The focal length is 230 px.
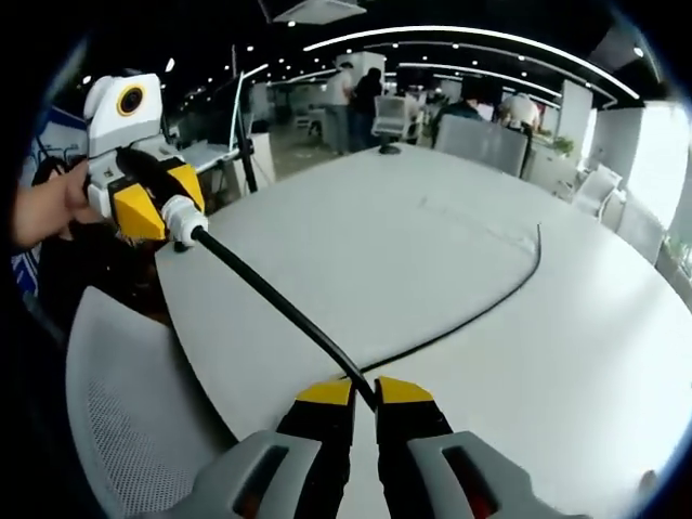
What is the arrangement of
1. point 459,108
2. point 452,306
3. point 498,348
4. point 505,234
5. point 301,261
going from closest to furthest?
point 498,348
point 452,306
point 301,261
point 505,234
point 459,108

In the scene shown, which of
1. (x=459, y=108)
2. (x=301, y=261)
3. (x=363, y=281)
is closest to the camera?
(x=363, y=281)

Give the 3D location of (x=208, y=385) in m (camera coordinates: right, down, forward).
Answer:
(-0.180, 0.159, 0.223)

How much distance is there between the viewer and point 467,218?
1.599ft

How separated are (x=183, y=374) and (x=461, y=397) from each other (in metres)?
0.38

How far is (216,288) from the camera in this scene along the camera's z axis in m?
0.36

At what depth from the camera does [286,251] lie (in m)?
0.42

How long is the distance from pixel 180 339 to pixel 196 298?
8.6cm

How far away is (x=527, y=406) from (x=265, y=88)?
18.749 ft

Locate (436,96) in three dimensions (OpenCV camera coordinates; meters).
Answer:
(1.837, -3.435, 3.627)

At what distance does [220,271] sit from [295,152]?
4.04 m

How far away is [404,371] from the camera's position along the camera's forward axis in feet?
0.78

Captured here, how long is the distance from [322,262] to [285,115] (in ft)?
17.11

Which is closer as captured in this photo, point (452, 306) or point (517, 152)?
point (452, 306)

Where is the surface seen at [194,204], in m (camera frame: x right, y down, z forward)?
(-0.095, -0.035, 0.118)

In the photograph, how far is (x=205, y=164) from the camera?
0.51 m

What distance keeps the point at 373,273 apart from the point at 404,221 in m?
0.17

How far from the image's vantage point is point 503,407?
0.581 ft

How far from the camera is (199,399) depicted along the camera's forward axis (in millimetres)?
220

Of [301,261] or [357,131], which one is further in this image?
[357,131]

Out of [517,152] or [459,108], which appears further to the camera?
[459,108]

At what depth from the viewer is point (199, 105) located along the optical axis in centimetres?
307.4

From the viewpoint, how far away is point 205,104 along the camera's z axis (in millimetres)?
3118
